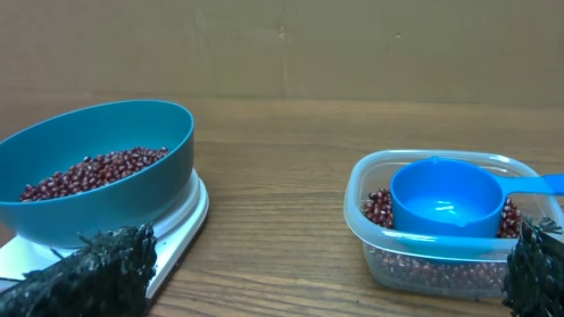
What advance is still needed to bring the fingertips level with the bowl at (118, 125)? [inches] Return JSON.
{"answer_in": 10.9}
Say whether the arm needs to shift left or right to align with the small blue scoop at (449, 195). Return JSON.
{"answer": "right"}
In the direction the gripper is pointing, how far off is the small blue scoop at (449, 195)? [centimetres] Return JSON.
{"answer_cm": 19.4}
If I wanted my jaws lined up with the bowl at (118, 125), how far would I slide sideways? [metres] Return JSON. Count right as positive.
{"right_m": -0.236}
